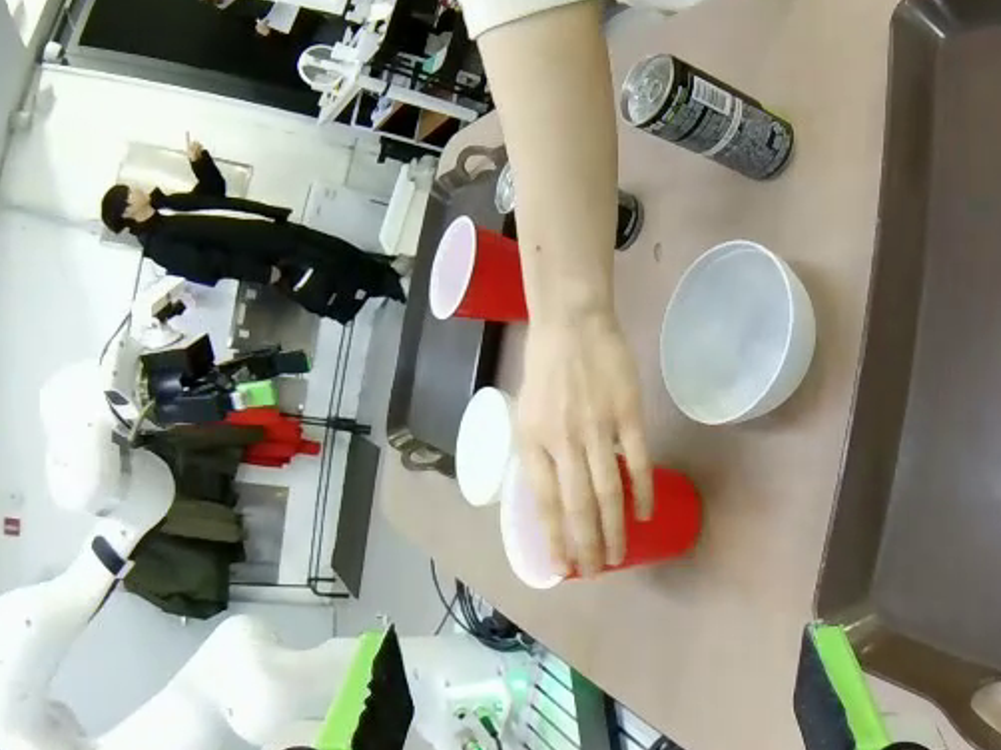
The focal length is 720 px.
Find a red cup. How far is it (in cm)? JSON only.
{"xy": [477, 282], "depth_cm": 60.6}
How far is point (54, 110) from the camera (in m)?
2.757
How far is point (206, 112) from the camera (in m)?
3.154
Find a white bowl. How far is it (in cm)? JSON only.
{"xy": [738, 326], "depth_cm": 47.0}
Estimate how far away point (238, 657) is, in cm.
70.4
